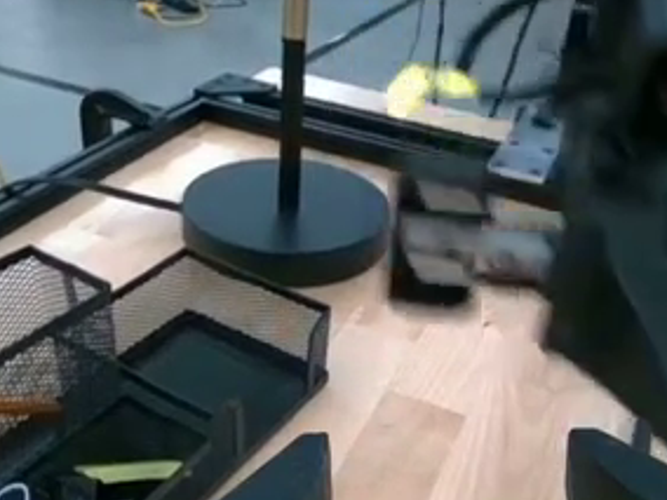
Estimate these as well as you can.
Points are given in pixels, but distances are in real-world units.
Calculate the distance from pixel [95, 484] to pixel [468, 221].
20.0 cm.
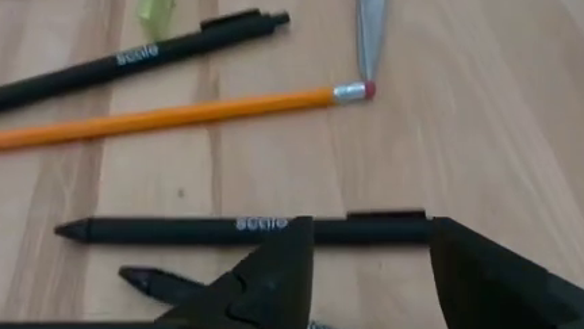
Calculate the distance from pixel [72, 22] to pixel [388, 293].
19.7 cm.
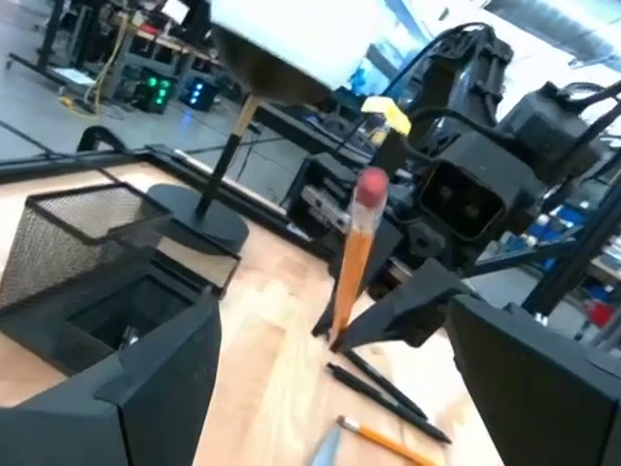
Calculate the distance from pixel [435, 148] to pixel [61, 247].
28.3 cm.
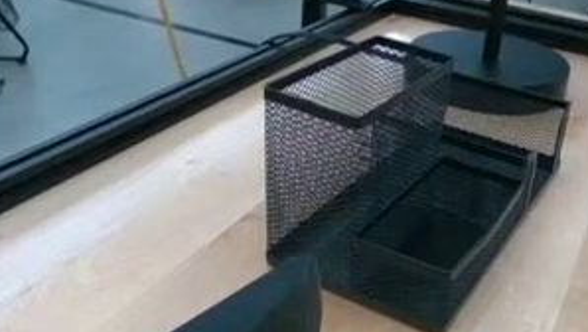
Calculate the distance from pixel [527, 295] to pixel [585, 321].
3.2 cm.
